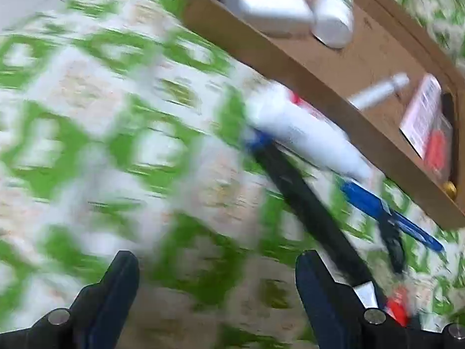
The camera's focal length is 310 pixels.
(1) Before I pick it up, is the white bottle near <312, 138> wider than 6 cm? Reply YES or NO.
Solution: NO
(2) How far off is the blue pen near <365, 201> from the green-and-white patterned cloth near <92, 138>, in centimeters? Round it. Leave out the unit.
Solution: 17
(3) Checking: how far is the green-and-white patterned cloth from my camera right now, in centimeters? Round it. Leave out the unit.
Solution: 13
